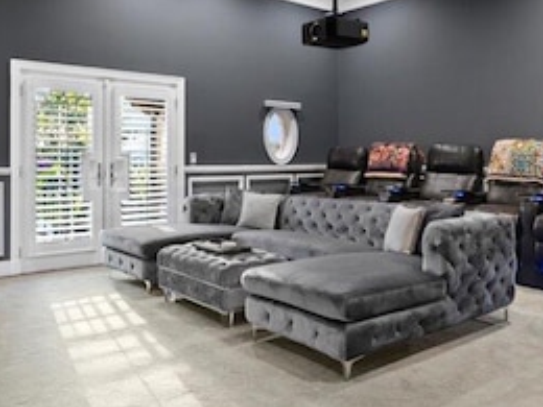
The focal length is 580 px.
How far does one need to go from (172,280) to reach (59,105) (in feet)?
8.07

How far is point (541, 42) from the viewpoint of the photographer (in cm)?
603

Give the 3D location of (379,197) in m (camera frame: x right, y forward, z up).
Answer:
(1.26, 6.81, 0.10)

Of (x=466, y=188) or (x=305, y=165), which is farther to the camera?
(x=305, y=165)

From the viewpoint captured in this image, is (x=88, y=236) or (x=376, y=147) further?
(x=376, y=147)

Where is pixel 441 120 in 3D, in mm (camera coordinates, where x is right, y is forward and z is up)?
(2076, 7028, 1041)

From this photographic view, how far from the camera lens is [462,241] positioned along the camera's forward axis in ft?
12.1

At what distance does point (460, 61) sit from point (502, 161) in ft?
5.00

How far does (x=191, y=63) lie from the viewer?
679 centimetres

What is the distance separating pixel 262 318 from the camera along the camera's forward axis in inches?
142

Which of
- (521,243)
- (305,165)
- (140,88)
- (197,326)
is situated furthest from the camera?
(305,165)

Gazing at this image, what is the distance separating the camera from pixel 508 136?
636 centimetres

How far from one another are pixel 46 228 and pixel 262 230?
2131 mm

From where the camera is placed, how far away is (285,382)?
10.1 ft

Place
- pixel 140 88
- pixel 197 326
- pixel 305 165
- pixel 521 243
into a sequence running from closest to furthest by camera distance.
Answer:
pixel 197 326
pixel 521 243
pixel 140 88
pixel 305 165

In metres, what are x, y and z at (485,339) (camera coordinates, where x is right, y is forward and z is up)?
(1.38, 3.82, -0.86)

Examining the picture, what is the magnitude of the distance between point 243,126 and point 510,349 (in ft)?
15.0

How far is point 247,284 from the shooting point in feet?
12.0

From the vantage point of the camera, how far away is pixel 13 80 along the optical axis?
5476mm

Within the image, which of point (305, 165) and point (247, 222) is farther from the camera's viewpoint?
point (305, 165)

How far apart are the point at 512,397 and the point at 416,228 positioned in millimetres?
1485

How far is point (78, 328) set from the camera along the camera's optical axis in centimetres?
400

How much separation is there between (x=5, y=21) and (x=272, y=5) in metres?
3.45
